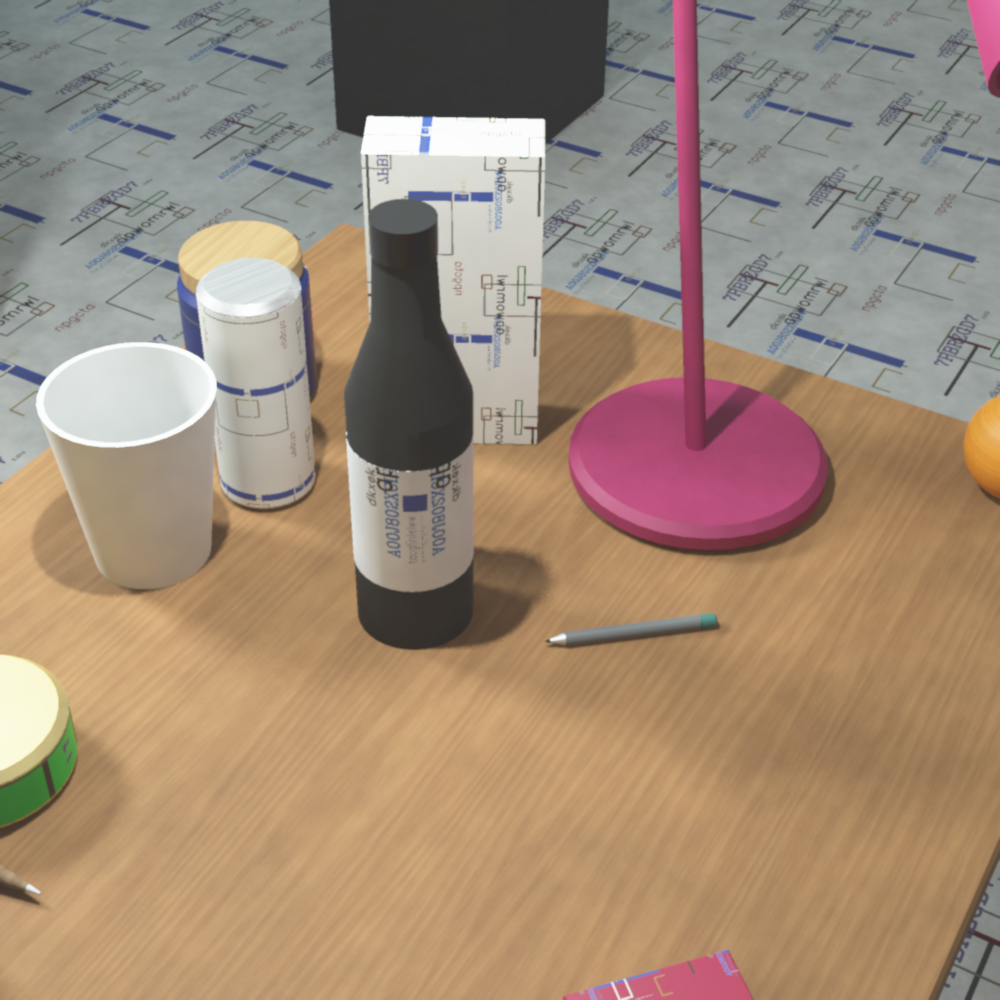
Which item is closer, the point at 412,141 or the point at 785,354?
the point at 412,141

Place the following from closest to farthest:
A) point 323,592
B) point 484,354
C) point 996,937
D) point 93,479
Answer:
point 93,479 < point 323,592 < point 484,354 < point 996,937

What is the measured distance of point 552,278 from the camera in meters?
2.429

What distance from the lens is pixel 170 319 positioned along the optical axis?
2335mm

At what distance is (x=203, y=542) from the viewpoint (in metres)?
0.862

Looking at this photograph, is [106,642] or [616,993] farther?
[106,642]

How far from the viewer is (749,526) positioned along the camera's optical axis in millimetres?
877

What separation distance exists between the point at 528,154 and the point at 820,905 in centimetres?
39.4

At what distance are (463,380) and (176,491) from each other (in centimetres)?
16.7

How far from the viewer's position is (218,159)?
2701 millimetres

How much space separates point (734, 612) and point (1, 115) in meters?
2.308

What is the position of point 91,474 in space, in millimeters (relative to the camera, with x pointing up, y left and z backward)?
(12, 199, -799)

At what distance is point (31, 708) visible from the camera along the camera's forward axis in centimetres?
74.6

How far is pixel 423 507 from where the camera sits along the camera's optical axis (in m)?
0.767

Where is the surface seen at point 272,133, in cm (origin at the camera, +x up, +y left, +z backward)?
(61.9, 38.4, -277.3)

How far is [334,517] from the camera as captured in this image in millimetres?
905

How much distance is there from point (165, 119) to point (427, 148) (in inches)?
82.38

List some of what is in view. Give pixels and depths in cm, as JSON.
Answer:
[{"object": "can", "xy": [258, 381], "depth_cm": 84.9}, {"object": "pen", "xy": [635, 630], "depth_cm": 83.0}]
